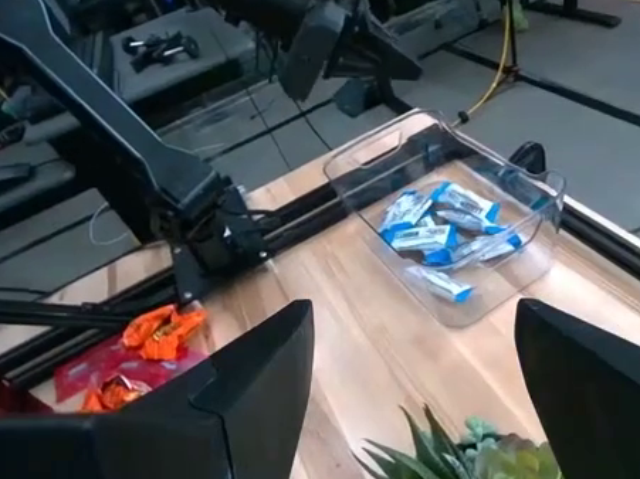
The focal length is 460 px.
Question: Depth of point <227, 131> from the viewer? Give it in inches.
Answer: Approximately 131.8 in.

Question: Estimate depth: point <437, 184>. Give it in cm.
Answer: Approximately 63.3 cm.

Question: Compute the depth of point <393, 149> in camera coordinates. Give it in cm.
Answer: Approximately 70.1 cm.

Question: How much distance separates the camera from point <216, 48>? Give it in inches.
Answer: Approximately 38.6 in.

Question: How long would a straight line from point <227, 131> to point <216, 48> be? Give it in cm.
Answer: Approximately 243.4 cm.

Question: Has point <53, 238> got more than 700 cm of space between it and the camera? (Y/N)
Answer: N.

